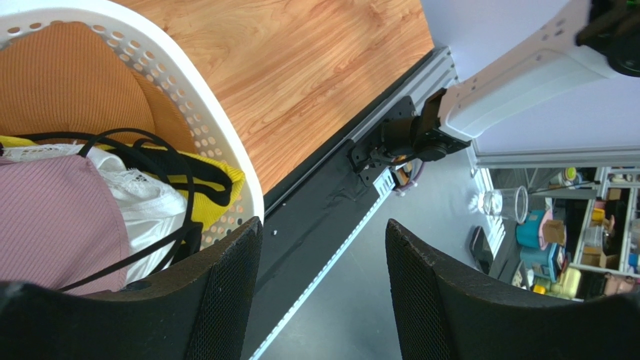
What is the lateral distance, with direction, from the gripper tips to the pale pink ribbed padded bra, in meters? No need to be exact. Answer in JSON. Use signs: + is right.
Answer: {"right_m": -0.15}
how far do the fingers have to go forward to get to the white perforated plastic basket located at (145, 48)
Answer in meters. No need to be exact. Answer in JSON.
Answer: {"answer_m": 0.15}
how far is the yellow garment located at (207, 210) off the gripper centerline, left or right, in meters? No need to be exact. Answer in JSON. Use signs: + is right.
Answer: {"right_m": -0.10}
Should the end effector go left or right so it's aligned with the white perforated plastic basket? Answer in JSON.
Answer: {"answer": "left"}
